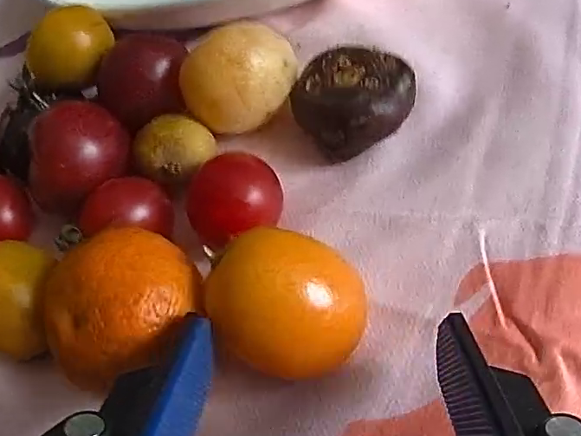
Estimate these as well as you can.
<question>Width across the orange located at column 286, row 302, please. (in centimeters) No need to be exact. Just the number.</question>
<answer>4</answer>
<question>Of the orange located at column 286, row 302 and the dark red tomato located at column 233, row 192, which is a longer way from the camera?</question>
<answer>dark red tomato</answer>
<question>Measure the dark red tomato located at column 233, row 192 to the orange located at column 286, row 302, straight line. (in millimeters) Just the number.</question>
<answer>45</answer>
